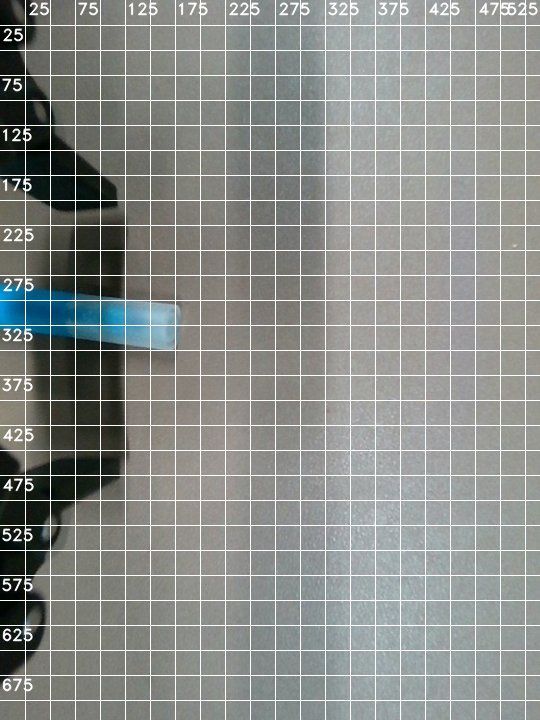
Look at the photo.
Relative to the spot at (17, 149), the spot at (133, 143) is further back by 0.062 meters.
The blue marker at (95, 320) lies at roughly 0.142 meters from the camera.
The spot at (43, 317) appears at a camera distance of 0.144 meters.
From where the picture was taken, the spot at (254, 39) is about 0.146 meters away.
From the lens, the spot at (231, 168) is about 0.147 meters away.
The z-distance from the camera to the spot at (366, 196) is 0.140 meters.
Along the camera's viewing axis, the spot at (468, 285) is 0.136 meters out.
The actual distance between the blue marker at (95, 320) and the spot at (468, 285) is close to 0.120 meters.
